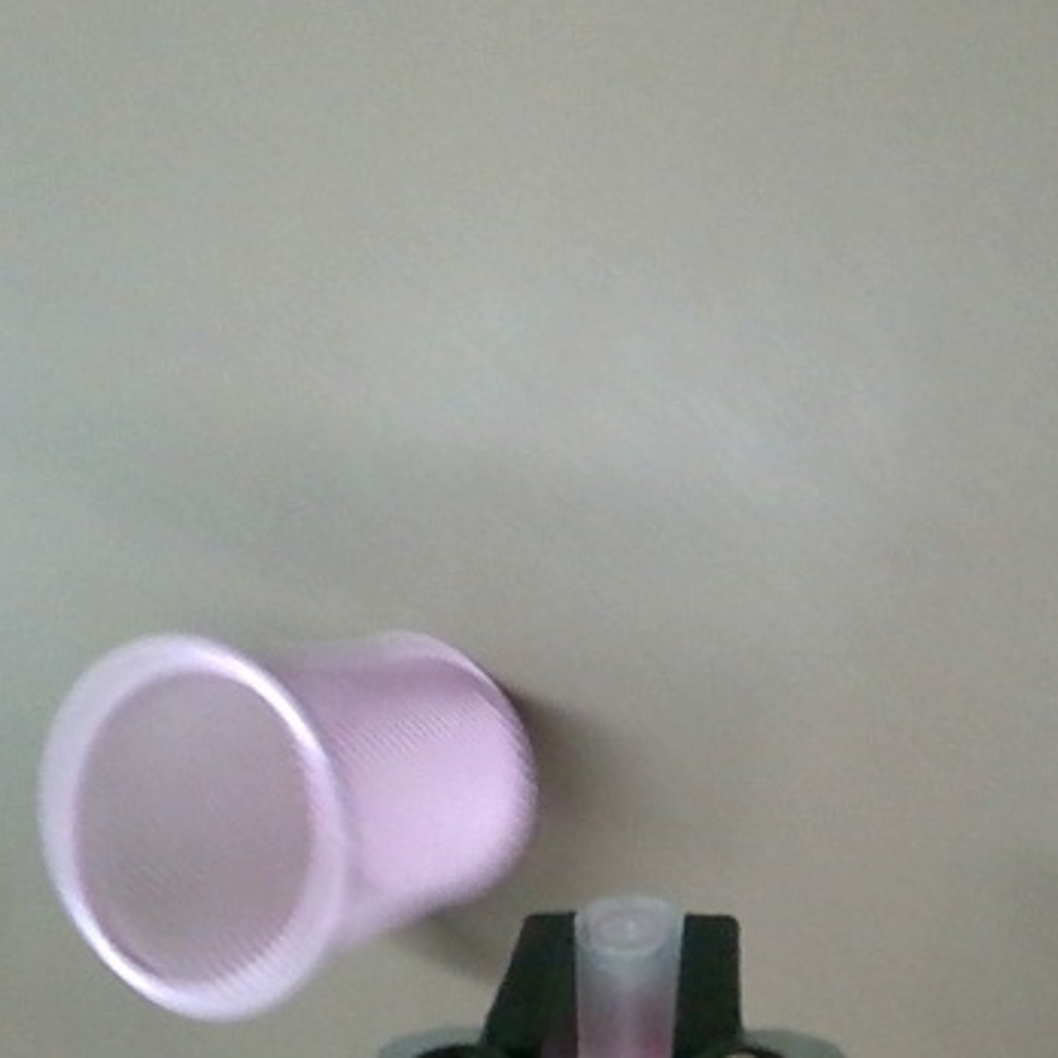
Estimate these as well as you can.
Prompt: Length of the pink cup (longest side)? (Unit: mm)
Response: Approximately 133 millimeters.

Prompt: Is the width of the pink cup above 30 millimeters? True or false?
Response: True.

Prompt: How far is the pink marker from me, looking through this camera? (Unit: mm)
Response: Approximately 149 millimeters.

